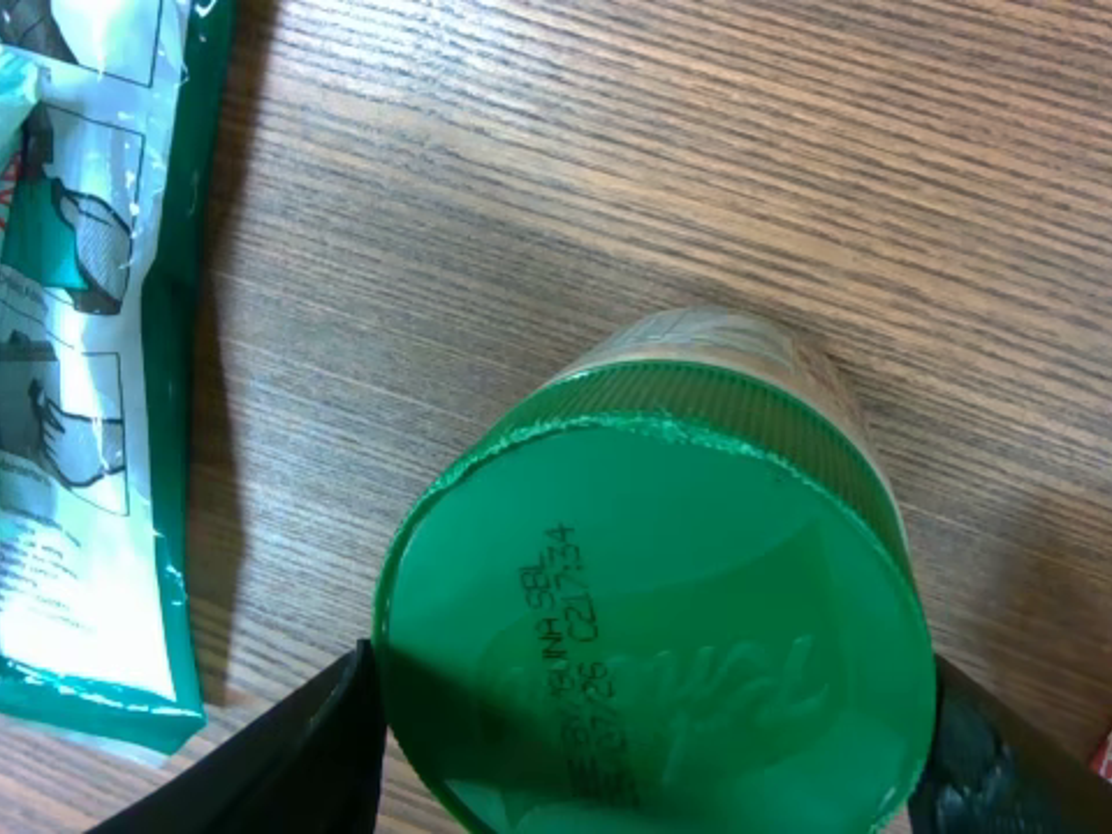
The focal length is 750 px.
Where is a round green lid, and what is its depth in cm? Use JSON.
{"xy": [605, 557], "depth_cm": 7.9}
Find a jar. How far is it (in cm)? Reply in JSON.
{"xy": [654, 626], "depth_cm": 8.1}
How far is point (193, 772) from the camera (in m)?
0.063
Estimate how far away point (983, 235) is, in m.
0.145
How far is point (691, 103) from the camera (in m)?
0.148
